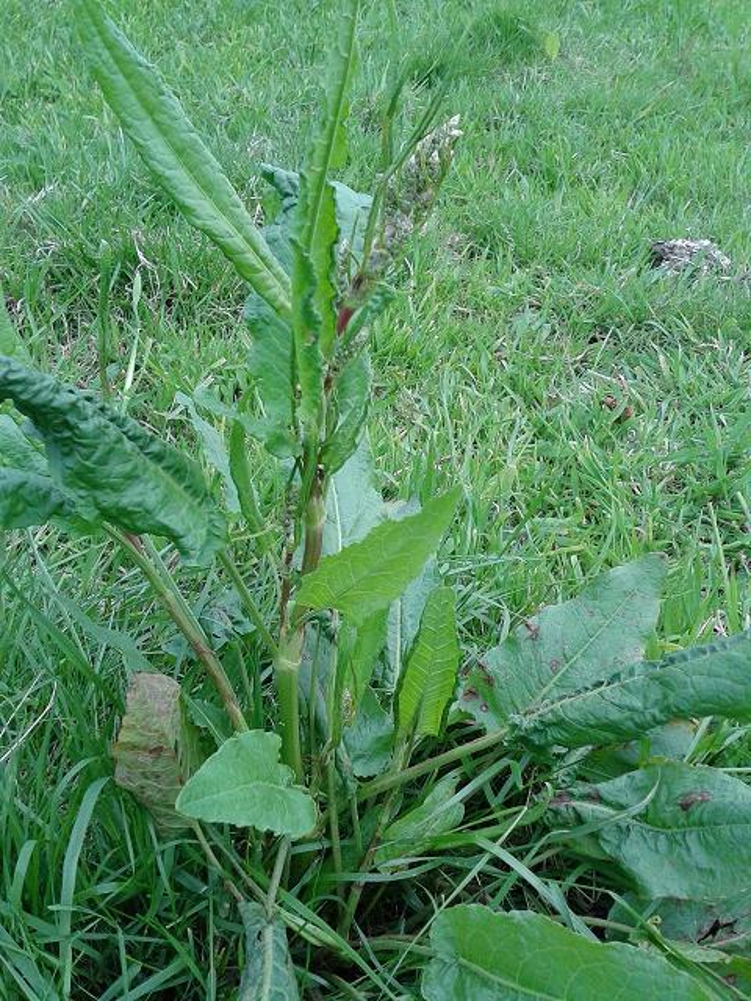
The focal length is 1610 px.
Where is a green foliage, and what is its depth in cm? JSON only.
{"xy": [570, 645], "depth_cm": 106.2}
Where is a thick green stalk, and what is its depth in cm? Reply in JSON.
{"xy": [296, 638], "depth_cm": 92.0}
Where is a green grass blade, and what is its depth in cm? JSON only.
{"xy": [72, 878], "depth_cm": 95.6}
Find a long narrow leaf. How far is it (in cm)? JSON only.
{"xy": [431, 667], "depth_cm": 95.6}
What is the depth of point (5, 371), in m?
0.783
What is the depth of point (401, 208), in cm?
79.5
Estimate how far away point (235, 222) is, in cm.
81.7
